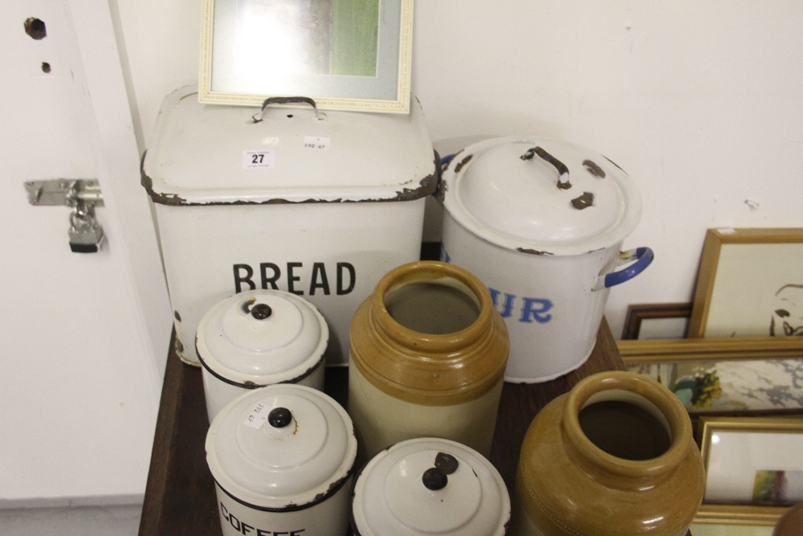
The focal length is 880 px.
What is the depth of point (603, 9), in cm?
112.8
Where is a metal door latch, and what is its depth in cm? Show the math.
Pixel: (79, 205)
Endpoints: (49, 180), (102, 243)
Size in the image = √((102 - 49)² + (243 - 180)²) = 82 px
Real size ≈ 11.4 cm
Depth = focal length × real size / size in the image = 880 × 11.4 / 82 = 122.3 cm
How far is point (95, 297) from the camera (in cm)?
132.0
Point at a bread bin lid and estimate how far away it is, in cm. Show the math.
Pixel: (287, 156)
Endpoints: (147, 151), (434, 158)
Size in the image = √((434 - 147)² + (158 - 151)²) = 287 px
Real size ≈ 31.6 cm
Depth = focal length × real size / size in the image = 880 × 31.6 / 287 = 96.9 cm
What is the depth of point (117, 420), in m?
1.49
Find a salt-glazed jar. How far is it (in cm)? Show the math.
Pixel: (425, 359)
Endpoints: (411, 438), (443, 263)
Size in the image = √((443 - 411)² + (438 - 263)²) = 178 px
Real size ≈ 17.6 cm
Depth = focal length × real size / size in the image = 880 × 17.6 / 178 = 87.0 cm
